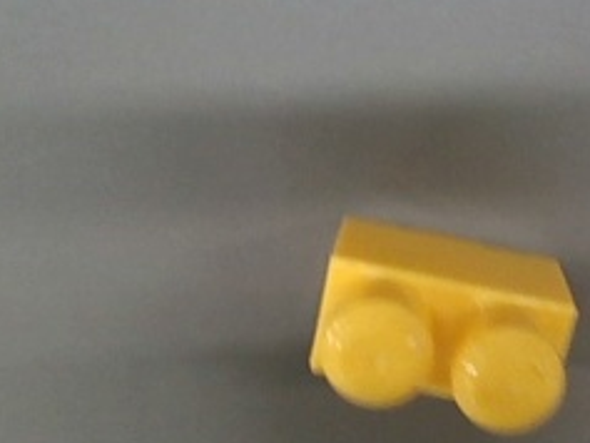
Grasp planning: width of the yellow block? No need to be exact.
approximately 60 mm
